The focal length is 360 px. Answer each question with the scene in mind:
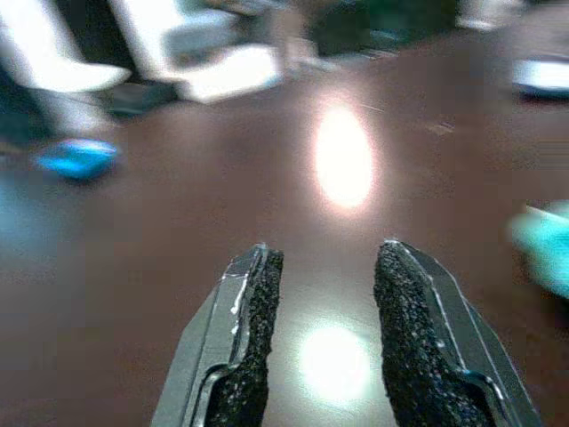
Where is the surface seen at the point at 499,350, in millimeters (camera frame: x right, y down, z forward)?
(40, 26, 68)

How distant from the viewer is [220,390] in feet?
0.21

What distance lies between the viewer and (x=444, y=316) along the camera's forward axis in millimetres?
73

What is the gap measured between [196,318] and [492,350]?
0.193 feet

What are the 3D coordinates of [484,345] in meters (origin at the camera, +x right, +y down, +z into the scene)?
(0.037, 0.025, 0.068)

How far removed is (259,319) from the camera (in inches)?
3.27

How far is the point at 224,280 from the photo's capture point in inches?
3.40

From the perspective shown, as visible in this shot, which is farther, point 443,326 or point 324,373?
point 324,373

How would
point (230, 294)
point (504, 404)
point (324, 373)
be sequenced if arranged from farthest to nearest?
point (324, 373) → point (230, 294) → point (504, 404)

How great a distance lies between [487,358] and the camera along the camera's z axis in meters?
0.07

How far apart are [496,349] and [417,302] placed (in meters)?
0.02

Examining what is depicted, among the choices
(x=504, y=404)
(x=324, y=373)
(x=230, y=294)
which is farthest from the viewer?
(x=324, y=373)

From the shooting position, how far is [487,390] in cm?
6.1

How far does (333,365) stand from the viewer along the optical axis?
0.678 feet

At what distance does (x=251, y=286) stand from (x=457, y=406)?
4.7 centimetres

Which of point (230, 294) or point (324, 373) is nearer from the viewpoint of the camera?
point (230, 294)

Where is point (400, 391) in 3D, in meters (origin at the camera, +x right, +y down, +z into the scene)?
(0.025, 0.040, 0.080)

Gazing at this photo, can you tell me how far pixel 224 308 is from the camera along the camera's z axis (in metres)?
0.08

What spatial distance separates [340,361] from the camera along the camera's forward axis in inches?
8.16

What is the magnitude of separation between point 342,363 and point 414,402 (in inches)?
5.58

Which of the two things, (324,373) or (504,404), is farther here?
(324,373)
